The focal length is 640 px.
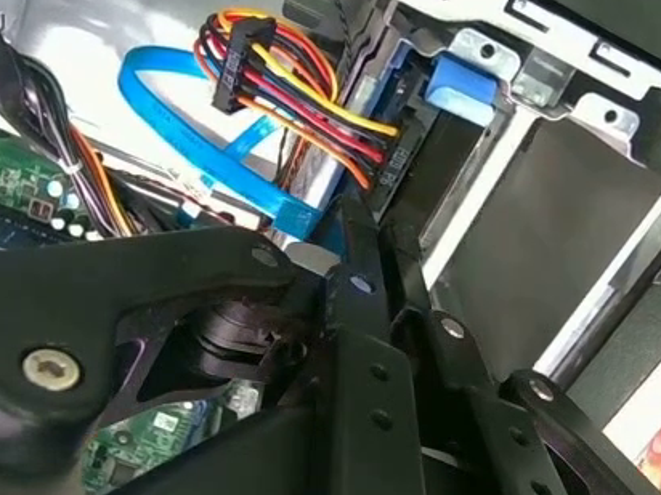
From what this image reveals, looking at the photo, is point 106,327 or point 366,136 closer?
point 106,327

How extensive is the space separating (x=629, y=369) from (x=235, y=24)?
139mm

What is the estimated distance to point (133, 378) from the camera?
9.5 cm

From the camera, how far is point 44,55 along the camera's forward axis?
0.306 m

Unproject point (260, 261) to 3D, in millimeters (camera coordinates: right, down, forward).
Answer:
(-12, 3, 110)

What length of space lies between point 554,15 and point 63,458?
0.128m

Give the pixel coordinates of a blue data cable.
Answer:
[170, 125]

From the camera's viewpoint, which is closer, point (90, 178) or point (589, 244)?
point (589, 244)

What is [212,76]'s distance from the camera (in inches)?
6.87

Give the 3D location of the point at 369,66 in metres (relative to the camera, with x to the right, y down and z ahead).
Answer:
(0.011, -0.048, 0.173)

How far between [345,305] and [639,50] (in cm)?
9.1

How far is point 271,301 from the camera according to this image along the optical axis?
11.0 centimetres

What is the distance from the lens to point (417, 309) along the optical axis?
0.432 feet

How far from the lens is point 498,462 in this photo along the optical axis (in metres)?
0.084

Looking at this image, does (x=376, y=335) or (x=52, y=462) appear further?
(x=376, y=335)

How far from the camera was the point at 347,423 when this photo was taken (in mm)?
77

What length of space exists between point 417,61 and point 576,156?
11.0 centimetres

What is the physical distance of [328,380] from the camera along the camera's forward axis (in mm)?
86
